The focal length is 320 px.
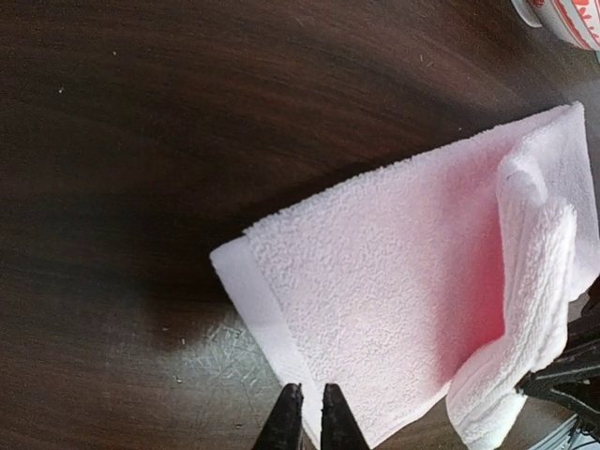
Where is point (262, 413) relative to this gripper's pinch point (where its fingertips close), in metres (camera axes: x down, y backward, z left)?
(0.037, -0.048, 0.024)

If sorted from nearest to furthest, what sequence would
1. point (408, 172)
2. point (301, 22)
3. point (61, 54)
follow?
point (61, 54), point (301, 22), point (408, 172)

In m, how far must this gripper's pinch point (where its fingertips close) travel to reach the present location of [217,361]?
0.055

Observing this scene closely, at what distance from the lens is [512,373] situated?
0.340 feet

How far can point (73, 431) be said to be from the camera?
106 mm

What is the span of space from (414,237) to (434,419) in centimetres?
14.7

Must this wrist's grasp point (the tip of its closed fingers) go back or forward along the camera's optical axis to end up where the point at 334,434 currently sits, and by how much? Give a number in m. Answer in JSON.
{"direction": "back", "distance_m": 0.028}

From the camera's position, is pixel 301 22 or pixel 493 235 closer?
pixel 301 22

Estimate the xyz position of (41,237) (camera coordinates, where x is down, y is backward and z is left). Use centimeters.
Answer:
(0.1, -9.5, 10.7)

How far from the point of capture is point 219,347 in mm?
128

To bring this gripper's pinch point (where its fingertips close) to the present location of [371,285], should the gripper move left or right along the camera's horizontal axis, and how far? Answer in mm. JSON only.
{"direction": "right", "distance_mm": 28}

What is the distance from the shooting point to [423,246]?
14.7 centimetres

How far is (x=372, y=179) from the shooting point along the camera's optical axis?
5.43 inches

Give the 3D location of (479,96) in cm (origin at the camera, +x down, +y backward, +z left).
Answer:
(-8.5, -16.2, -10.6)

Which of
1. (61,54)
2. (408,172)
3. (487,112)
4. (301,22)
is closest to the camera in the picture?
(61,54)

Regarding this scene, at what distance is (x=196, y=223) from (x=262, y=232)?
0.027m

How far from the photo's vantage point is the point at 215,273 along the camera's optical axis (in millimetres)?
124

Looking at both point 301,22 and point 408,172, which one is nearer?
point 301,22

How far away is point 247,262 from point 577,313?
371mm

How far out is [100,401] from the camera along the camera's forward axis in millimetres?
111

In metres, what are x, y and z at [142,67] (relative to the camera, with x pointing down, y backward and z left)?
(-0.066, -0.101, 0.065)

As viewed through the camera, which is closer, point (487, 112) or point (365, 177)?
point (365, 177)

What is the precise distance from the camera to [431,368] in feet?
0.515

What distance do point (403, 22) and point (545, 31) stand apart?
18.5 centimetres

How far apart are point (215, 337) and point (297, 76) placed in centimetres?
11.7

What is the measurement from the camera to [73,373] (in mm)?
105

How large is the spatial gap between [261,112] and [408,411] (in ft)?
0.565
